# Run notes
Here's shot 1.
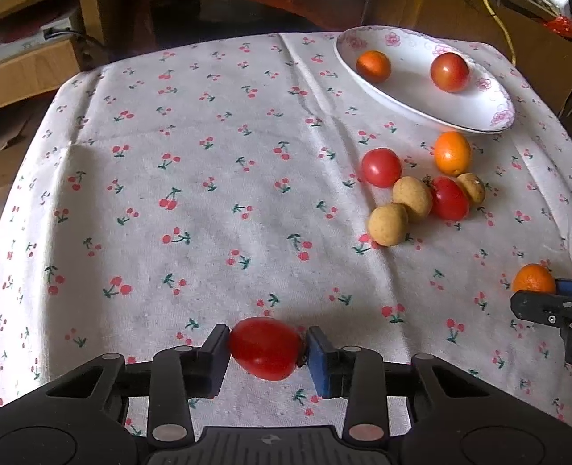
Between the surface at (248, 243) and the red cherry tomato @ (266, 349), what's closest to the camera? The red cherry tomato @ (266, 349)
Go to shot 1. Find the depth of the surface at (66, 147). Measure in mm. 215 mm
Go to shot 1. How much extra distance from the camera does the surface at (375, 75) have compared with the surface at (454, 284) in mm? 73 mm
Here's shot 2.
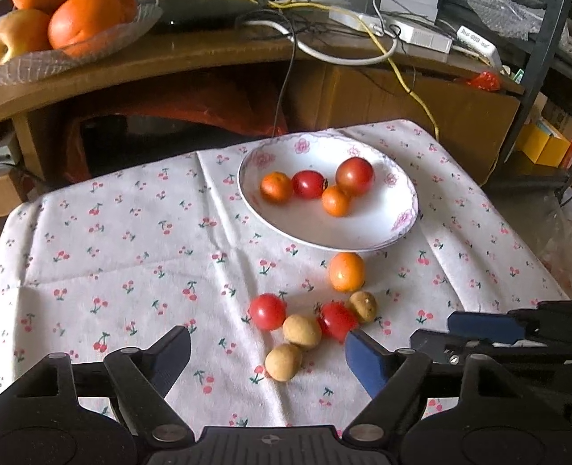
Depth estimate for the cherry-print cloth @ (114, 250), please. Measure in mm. 282 mm
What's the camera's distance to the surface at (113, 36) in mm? 251 mm
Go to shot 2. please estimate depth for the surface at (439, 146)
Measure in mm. 444 mm
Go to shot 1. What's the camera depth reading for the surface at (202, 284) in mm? 179 mm
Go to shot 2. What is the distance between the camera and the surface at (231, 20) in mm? 390 mm
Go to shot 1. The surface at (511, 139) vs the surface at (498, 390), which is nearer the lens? The surface at (498, 390)
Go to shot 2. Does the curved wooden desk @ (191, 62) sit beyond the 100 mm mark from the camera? Yes
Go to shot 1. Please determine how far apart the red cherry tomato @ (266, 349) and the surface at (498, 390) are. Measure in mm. 91 mm
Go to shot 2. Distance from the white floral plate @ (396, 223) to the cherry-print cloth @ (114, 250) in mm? 268 mm
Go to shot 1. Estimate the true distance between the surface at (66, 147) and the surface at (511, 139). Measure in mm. 407 mm
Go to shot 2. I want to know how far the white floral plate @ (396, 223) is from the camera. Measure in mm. 310 mm
